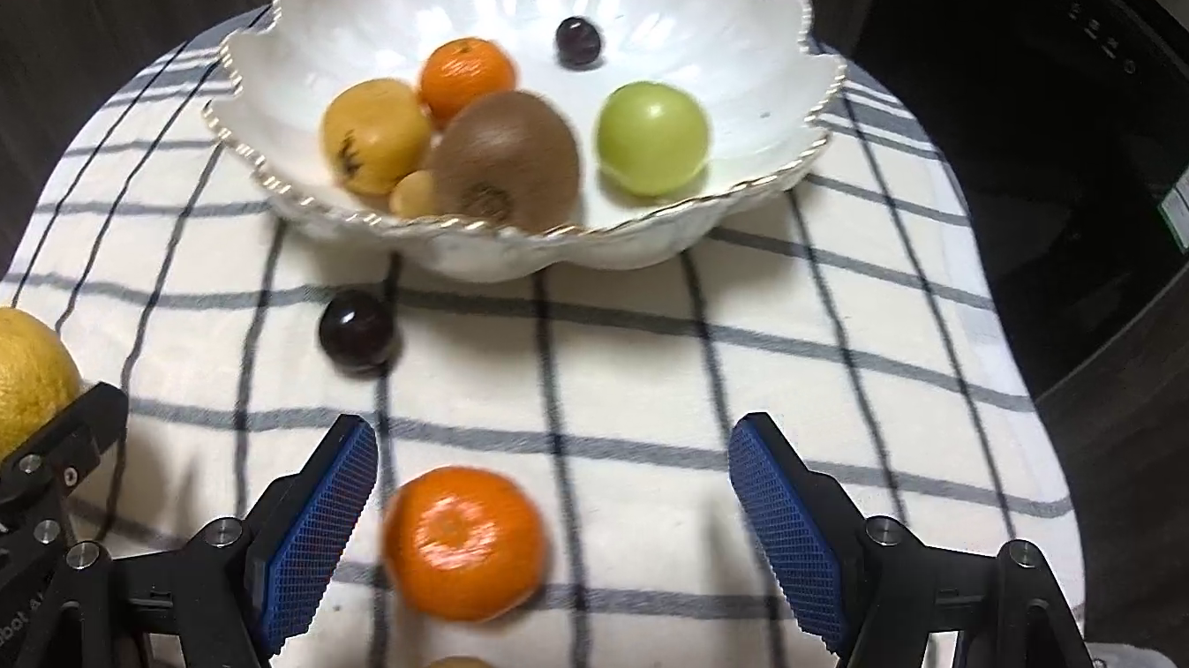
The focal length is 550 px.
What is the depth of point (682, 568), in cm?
15.0
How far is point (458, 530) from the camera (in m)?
0.13
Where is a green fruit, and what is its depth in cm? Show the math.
Position in the image: (651, 138)
Endpoints: (594, 143), (711, 143)
Size in the image = 711 − 594 = 117 px
Real size ≈ 4.7 cm
Depth = focal length × real size ÷ size in the image = 550 × 4.7 ÷ 117 = 22.1 cm
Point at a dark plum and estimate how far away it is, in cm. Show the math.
Position in the image: (358, 329)
Endpoints: (359, 288), (359, 379)
Size in the image = 379 − 288 = 91 px
Real size ≈ 3.2 cm
Depth = focal length × real size ÷ size in the image = 550 × 3.2 ÷ 91 = 19.3 cm
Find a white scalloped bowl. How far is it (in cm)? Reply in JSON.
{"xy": [385, 10], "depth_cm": 29.1}
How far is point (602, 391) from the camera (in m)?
0.19
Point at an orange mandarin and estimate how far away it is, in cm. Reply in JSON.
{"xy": [466, 542], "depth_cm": 12.5}
